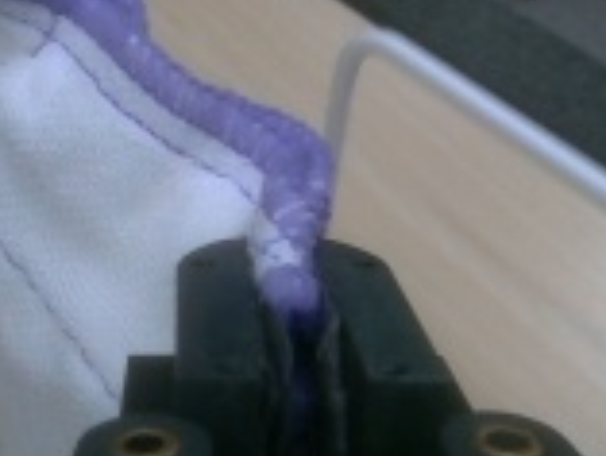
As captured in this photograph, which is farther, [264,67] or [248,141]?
[264,67]

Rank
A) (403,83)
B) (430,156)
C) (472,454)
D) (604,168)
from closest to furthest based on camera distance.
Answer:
(472,454), (430,156), (403,83), (604,168)

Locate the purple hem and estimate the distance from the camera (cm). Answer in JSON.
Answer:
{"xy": [140, 48], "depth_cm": 11.1}

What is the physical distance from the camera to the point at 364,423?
0.07 m

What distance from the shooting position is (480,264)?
0.46 meters

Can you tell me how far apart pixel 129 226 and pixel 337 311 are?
3.3 centimetres

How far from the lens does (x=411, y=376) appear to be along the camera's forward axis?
74mm

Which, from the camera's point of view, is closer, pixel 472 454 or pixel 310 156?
pixel 472 454

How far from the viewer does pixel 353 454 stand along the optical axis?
0.07m

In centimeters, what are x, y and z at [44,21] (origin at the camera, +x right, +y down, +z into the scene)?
(-3.9, -3.1, 12.2)

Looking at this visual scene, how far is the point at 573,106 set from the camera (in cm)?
159.7

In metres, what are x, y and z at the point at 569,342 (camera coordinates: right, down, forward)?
(0.131, 0.057, 0.436)

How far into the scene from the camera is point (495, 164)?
52.0 cm

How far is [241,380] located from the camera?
0.07 metres

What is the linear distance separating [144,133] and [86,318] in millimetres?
25

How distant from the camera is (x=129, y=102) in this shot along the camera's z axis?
0.364ft

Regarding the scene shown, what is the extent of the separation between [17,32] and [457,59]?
5.210 feet
